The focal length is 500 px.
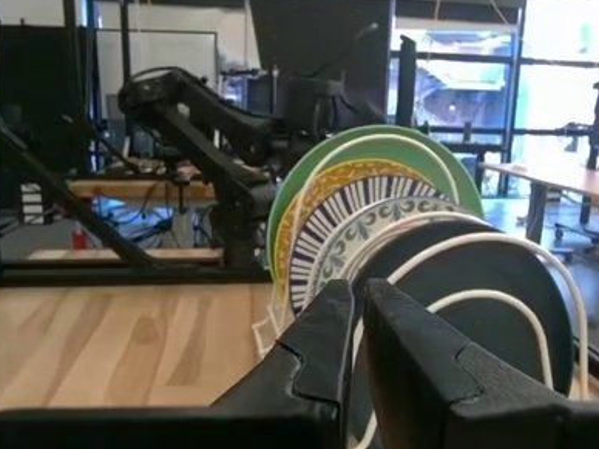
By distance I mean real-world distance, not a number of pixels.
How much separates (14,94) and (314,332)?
3.864m

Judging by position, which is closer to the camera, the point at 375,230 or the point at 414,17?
the point at 375,230

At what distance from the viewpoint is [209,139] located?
2.565 feet

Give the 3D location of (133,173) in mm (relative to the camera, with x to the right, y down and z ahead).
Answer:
(-688, -213, 2116)

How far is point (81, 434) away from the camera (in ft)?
0.115

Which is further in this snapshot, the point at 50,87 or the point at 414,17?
the point at 414,17

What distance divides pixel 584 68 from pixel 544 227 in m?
1.419

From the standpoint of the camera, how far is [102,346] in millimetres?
559

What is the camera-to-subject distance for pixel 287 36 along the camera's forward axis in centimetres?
421.2

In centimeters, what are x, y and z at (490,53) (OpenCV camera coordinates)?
(167.9, -150.6, 427.8)

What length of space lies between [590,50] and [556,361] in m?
4.720

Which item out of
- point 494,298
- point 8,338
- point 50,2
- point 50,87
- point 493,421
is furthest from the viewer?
point 50,2

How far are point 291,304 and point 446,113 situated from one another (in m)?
4.233

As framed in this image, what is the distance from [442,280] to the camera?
32.6 centimetres

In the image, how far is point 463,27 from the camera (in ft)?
14.002

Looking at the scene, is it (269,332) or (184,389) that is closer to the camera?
(184,389)

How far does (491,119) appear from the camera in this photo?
433.8 centimetres

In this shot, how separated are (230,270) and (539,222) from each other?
354.0 cm

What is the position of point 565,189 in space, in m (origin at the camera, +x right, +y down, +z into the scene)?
(1.604, -0.213, 2.922)

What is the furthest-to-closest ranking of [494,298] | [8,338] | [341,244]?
[8,338], [341,244], [494,298]

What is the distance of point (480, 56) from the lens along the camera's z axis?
425.8 centimetres

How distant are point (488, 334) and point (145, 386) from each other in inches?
12.62

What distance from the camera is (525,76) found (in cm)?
423.2
